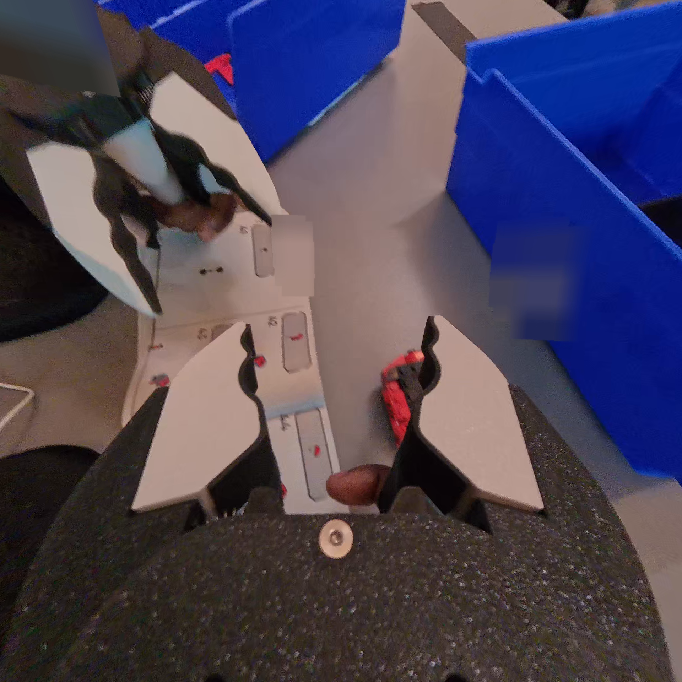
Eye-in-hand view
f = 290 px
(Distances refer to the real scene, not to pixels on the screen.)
Prompt: How far is the spot at pixel (415,13) located from the spot at pixel (590,42)?
Response: 13.7 inches

Prompt: The spot at pixel (260,98): more than 6 inches from the lens or not? (yes/no)
Response: Yes

Prompt: Tell me how far it is between the spot at pixel (440,78) and the spot at pixel (260,98).
Response: 10.2 inches

Prompt: How do the spot at pixel (440,78) and the spot at pixel (415,13) compare, which is closer to the camera?
Response: The spot at pixel (440,78)

